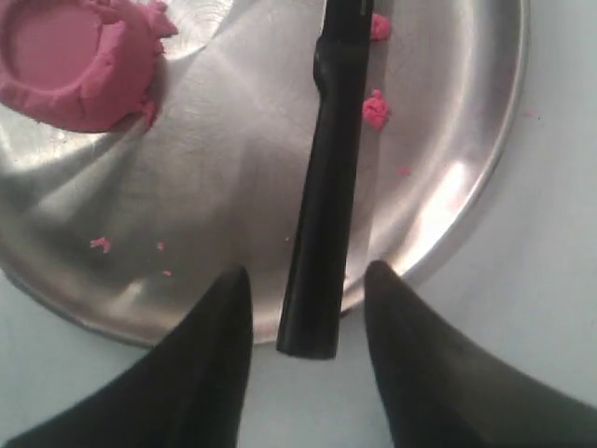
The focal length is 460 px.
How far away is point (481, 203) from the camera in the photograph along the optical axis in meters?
0.19

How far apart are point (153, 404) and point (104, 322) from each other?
14.4 cm

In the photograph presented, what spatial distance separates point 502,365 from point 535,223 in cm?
13.2

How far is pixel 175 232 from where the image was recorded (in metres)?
0.20

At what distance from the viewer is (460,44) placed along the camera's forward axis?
18.8cm

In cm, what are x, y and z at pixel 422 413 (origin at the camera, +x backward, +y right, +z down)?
(-7.3, 2.0, 3.3)

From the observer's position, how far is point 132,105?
199mm

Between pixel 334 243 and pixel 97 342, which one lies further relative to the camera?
pixel 97 342

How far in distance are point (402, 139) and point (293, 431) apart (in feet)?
0.42

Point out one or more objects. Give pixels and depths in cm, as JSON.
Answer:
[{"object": "slim black knife", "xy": [328, 178], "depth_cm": 15.3}]

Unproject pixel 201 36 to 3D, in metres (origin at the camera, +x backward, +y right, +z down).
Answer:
(-0.202, -0.042, -0.072)

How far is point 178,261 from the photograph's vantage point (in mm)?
197

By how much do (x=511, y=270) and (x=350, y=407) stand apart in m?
0.09

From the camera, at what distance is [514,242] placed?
0.19 meters

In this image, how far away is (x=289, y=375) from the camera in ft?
0.63

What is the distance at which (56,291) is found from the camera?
197 millimetres
